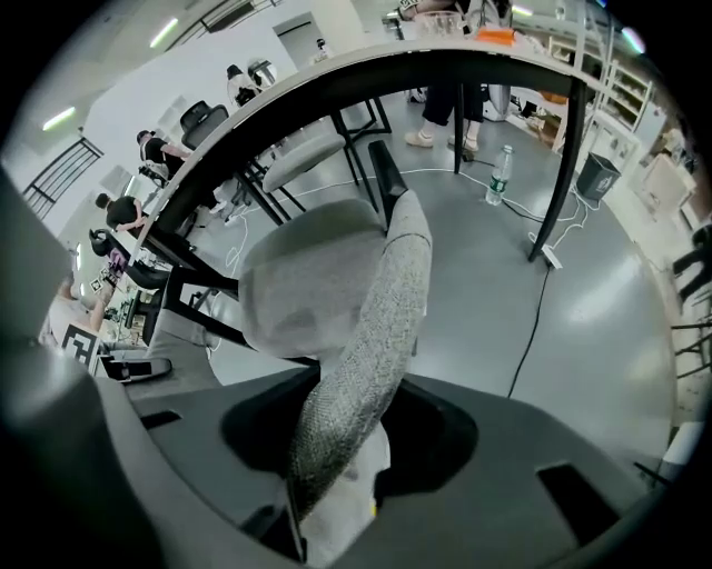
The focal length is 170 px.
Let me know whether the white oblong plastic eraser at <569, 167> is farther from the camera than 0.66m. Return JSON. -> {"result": null}
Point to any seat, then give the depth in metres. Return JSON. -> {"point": [299, 277], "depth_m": 0.357}
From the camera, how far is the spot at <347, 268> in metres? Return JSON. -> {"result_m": 0.325}
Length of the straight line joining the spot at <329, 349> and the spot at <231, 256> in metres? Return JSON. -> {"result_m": 1.548}
